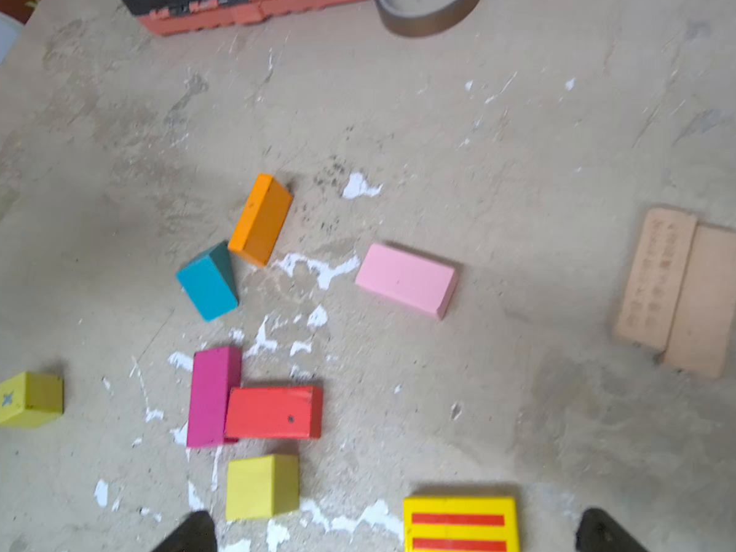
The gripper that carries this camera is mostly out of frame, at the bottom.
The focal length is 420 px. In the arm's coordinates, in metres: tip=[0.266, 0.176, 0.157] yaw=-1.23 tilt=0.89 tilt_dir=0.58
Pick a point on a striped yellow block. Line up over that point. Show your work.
Striped yellow block: pixel (454, 529)
Spot straight below the gripper: (464, 504)
Error right in the image ≈ -0.006 m
Error up in the image ≈ -0.011 m
Image right, in the arm's axes = (cos(yaw), sin(yaw)) = (cos(-1.23), sin(-1.23)) = (0.334, -0.942)
Image up, in the arm's axes = (-sin(yaw), cos(yaw)) = (0.942, 0.334)
Move = error right · image right + error up · image up = -0.006 · (0.334, -0.942) + (-0.011) · (0.942, 0.334) = (-0.012, 0.002) m
New position = tip + move = (0.266, 0.176) + (-0.012, 0.002) = (0.254, 0.178) m
Length of the move = √((-0.012)² + 0.002²) = 0.012 m
Lined up to begin with (within 0.02 m)? 0.012 < 0.02, so yes
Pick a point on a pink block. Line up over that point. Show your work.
Pink block: pixel (401, 276)
Spot straight below the gripper: (464, 504)
Error right in the image ≈ -0.031 m
Error up in the image ≈ 0.123 m
Image right, in the arm's axes = (cos(yaw), sin(yaw)) = (cos(-1.23), sin(-1.23)) = (0.334, -0.942)
Image up, in the arm's axes = (-sin(yaw), cos(yaw)) = (0.942, 0.334)
Move = error right · image right + error up · image up = -0.031 · (0.334, -0.942) + 0.123 · (0.942, 0.334) = (0.106, 0.070) m
New position = tip + move = (0.266, 0.176) + (0.106, 0.070) = (0.372, 0.246) m
Length of the move = √(0.106² + 0.070²) = 0.127 m
Lined up to begin with (within 0.02 m)? 0.127 ≥ 0.02, so no
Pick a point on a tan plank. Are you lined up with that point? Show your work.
Tan plank: pixel (668, 230)
Spot straight below the gripper: (464, 504)
Error right in the image ≈ 0.121 m
Error up in the image ≈ 0.129 m
Image right, in the arm's axes = (cos(yaw), sin(yaw)) = (cos(-1.23), sin(-1.23)) = (0.334, -0.942)
Image up, in the arm's axes = (-sin(yaw), cos(yaw)) = (0.942, 0.334)
Move = error right · image right + error up · image up = 0.121 · (0.334, -0.942) + 0.129 · (0.942, 0.334) = (0.162, -0.071) m
New position = tip + move = (0.266, 0.176) + (0.162, -0.071) = (0.428, 0.105) m
Length of the move = √(0.162² + (-0.071)²) = 0.177 m
Lined up (within 0.02 m)? 0.177 ≥ 0.02, so no
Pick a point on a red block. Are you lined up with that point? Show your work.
Red block: pixel (266, 412)
Spot straight below the gripper: (464, 504)
Error right in the image ≈ -0.120 m
Error up in the image ≈ 0.049 m
Image right, in the arm's axes = (cos(yaw), sin(yaw)) = (cos(-1.23), sin(-1.23)) = (0.334, -0.942)
Image up, in the arm's axes = (-sin(yaw), cos(yaw)) = (0.942, 0.334)
Move = error right · image right + error up · image up = -0.120 · (0.334, -0.942) + 0.049 · (0.942, 0.334) = (0.006, 0.129) m
New position = tip + move = (0.266, 0.176) + (0.006, 0.129) = (0.272, 0.305) m
Length of the move = √(0.006² + 0.129²) = 0.129 m
Lined up (within 0.02 m)? 0.129 ≥ 0.02, so no
